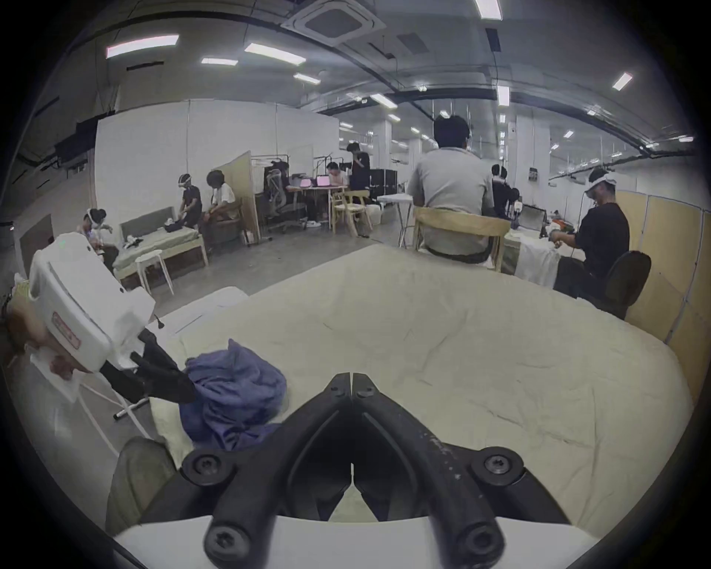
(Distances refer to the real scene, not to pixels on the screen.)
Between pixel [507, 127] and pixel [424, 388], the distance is 7.49 metres.
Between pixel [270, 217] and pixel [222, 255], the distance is 1.15 metres.
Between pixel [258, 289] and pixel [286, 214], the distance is 2.27 metres.
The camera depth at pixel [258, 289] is 1.67 metres.
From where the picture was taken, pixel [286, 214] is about 3.48 metres away.
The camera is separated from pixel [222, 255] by 2.52 metres.
